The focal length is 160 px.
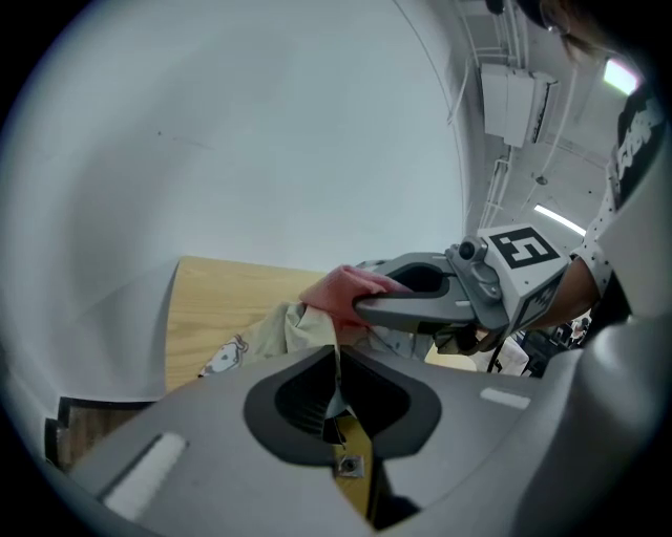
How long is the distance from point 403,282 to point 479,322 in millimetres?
82

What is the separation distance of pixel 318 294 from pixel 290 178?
1.235 ft

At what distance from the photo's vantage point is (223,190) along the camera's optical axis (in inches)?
11.66

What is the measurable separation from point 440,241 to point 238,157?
2.123 metres

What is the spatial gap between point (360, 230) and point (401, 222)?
0.369 metres

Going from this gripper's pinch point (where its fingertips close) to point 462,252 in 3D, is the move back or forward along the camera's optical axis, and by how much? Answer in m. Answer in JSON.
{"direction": "forward", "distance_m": 0.023}

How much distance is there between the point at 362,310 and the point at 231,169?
0.399 meters

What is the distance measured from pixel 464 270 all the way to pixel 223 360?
0.858 feet

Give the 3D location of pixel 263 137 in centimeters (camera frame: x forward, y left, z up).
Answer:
(29.4, 17.6, 30.7)

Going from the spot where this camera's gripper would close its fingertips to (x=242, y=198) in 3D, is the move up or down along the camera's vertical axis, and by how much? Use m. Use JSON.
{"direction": "up", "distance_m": 0.219}

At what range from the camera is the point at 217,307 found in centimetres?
21.3

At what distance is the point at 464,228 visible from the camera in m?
2.899

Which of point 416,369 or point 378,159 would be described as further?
point 378,159

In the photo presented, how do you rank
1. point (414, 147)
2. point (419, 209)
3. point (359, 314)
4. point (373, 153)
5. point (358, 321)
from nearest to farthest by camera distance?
point (359, 314)
point (358, 321)
point (373, 153)
point (414, 147)
point (419, 209)

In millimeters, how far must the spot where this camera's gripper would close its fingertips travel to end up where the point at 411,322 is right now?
55

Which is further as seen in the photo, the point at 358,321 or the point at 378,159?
the point at 378,159

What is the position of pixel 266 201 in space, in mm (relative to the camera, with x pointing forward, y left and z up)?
(376, 184, 170)

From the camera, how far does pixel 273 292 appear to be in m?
0.335

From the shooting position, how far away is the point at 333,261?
64.5 cm

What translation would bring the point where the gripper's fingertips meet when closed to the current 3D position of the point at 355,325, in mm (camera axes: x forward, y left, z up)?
(53, -12, -10)

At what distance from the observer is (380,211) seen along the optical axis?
2.319ft

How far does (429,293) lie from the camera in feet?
0.419

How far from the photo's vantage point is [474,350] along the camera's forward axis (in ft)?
0.371

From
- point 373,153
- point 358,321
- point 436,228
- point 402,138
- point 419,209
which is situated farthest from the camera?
point 436,228

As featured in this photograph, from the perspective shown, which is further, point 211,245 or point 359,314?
point 211,245

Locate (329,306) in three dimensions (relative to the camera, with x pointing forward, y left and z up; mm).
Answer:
(145, 7, -37)

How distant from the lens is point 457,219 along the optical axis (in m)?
2.050
